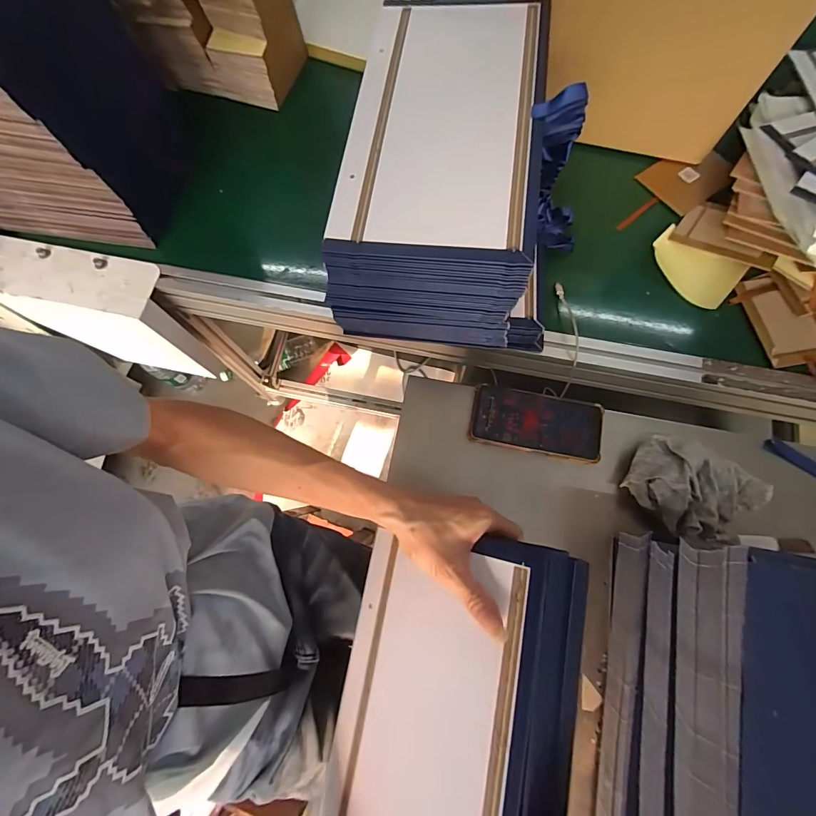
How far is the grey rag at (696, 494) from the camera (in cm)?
48.9
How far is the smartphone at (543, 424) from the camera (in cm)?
52.9
